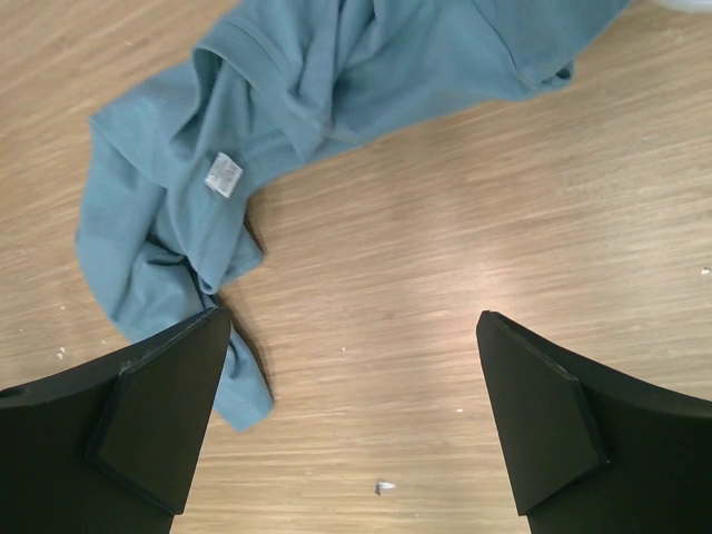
(1) how far sideways is the blue cloth at column 293, row 82 from the tool tip
Solution: 1.4 inches to the left
(2) Depth to the blue cloth at column 293, row 82, please.
Solution: 10.3 inches
